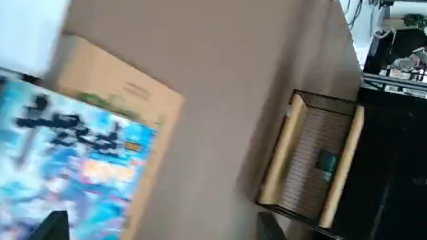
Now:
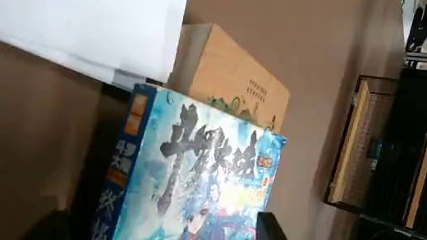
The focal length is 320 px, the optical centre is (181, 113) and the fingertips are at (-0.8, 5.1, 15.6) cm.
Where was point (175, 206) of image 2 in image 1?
[32, 167]
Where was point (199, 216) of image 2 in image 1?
[59, 179]
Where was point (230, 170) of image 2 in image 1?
[91, 148]
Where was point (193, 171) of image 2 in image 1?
[51, 143]
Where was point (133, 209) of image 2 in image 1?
out of view
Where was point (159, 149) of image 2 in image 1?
[14, 122]
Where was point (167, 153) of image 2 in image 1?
[22, 126]
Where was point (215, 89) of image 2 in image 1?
[87, 86]
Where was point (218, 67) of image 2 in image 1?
[90, 71]
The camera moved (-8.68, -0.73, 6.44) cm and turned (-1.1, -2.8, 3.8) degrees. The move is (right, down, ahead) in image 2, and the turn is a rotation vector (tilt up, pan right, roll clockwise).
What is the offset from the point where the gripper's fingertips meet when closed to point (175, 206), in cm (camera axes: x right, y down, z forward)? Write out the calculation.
Match in image 1: (32, 167)
Lens distortion: small
With the camera's turn undone = (32, 167) rotated by (1.1, 2.8, -3.8) degrees = (55, 169)
Shift in x = 55 - 175 = -120 px
Pixels from centre = 55 - 181 = -126 px
Depth = (focal length * move right - pixels from centre * move ahead) / shift = (320 * (-8.68) - (-126) * 6.44) / (-120) = (-2777.6 - (-811.44)) / (-120) = -1966.16 / (-120) = 16.4 cm
Right of the camera = (x - centre x) * depth / focal length = (175 - 181) * 16.4 / 320 = -0.3 cm
Down from the camera = (y - centre y) * depth / focal length = (206 - 113) * 16.4 / 320 = 4.8 cm
From the fingertips = (right, down, depth) - fingertips = (-0.3, 4.8, 16.4) - (-0.8, 5.1, 15.6) = (0.5, -0.3, 0.8) cm
If I closed now, would that point be between the fingertips? maybe
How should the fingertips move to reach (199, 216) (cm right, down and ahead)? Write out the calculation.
Match in image 1: (59, 179)
Lens distortion: small
With the camera's turn undone = (59, 179) rotated by (1.1, 2.8, -3.8) degrees = (81, 179)
Shift in x = 81 - 199 = -118 px
Pixels from centre = 81 - 181 = -100 px
Depth = (focal length * move right - pixels from centre * move ahead) / shift = (320 * (-8.68) - (-100) * 6.44) / (-118) = (-2777.6 - (-644)) / (-118) = -2133.6 / (-118) = 18.1 cm
Right of the camera = (x - centre x) * depth / focal length = (199 - 181) * 18.1 / 320 = 1.0 cm
Down from the camera = (y - centre y) * depth / focal length = (216 - 113) * 18.1 / 320 = 5.8 cm
From the fingertips = (right, down, depth) - fingertips = (1.0, 5.8, 18.1) - (-0.8, 5.1, 15.6) = (1.8, 0.7, 2.5) cm
If I closed now, would that point be between the fingertips? no
